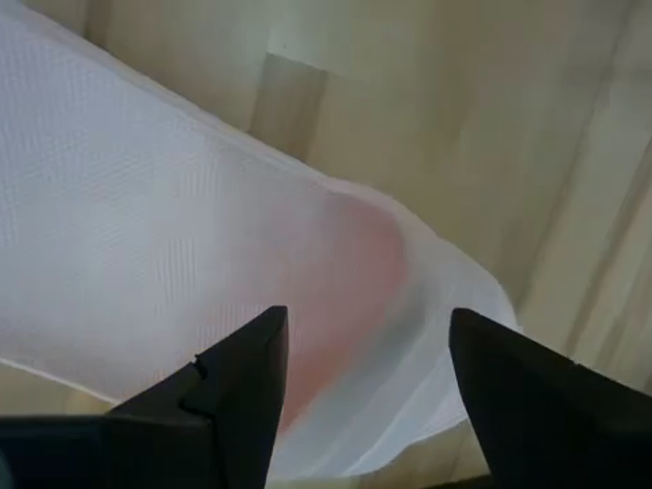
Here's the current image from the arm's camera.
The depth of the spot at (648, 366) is 12.0 inches.
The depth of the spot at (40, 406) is 5.8 inches.
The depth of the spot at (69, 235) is 5.2 inches.
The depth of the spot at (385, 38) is 6.1 inches.
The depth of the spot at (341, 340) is 6.9 inches.
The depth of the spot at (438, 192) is 7.3 inches.
